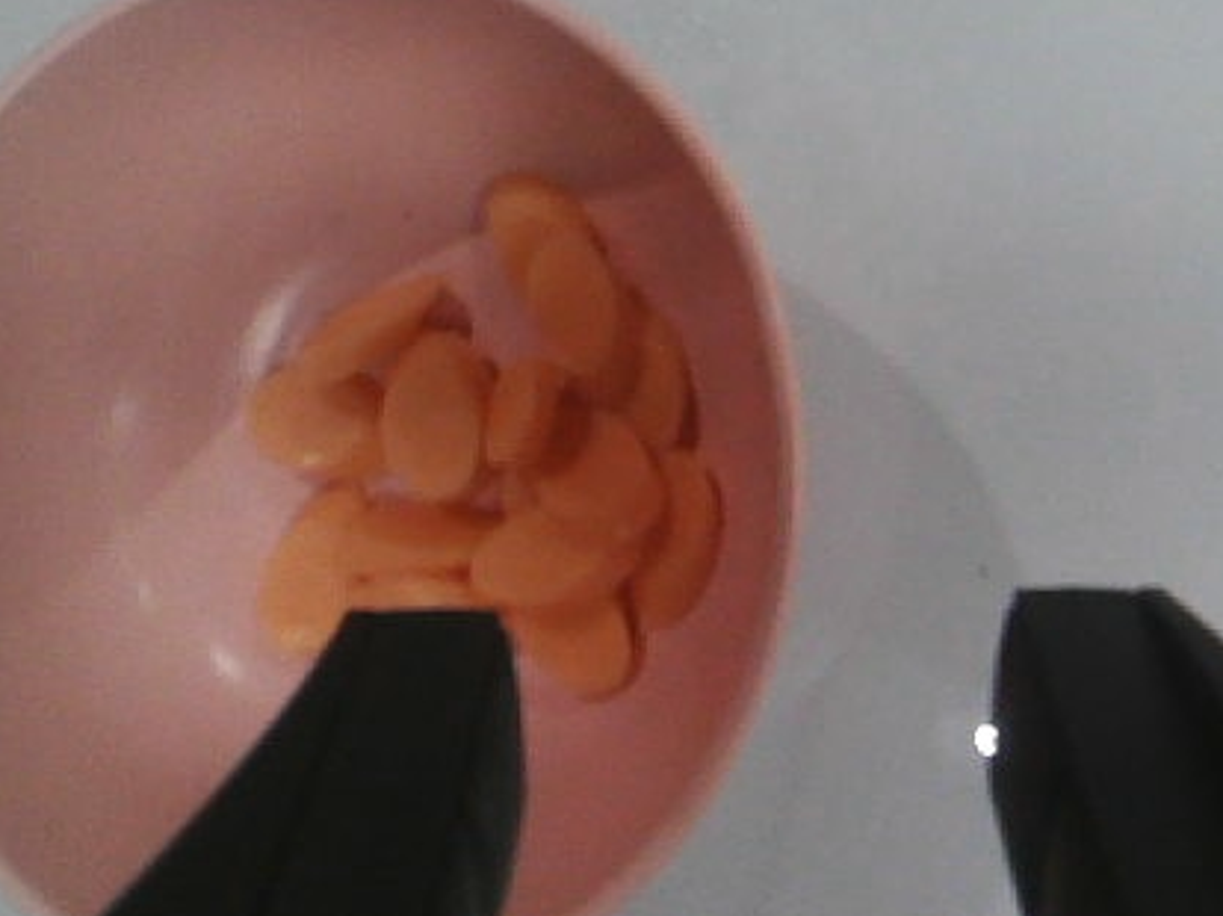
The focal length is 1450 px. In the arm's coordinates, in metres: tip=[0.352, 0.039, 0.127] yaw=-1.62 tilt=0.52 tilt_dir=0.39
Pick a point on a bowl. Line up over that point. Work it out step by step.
Bowl: at (48, 527)
Going straight down, the gripper lands at: (929, 591)
Offset right in the picture ≈ -0.132 m
Offset up in the picture ≈ 0.014 m
Picture right, in the arm's axes = (cos(yaw), sin(yaw)) = (cos(-1.62), sin(-1.62)) = (-0.049, -0.999)
Picture up, in the arm's axes = (-sin(yaw), cos(yaw)) = (0.999, -0.049)
Move = offset right × picture right + offset up × picture up = -0.132 × (-0.049, -0.999) + 0.014 × (0.999, -0.049) = (0.020, 0.131) m
Goal = tip + move = (0.352, 0.039) + (0.020, 0.131) = (0.372, 0.170) m
Length of the move = √(0.020² + 0.131²) = 0.133 m
Lined up before the move (within 0.02 m)? 0.133 ≥ 0.02, so no
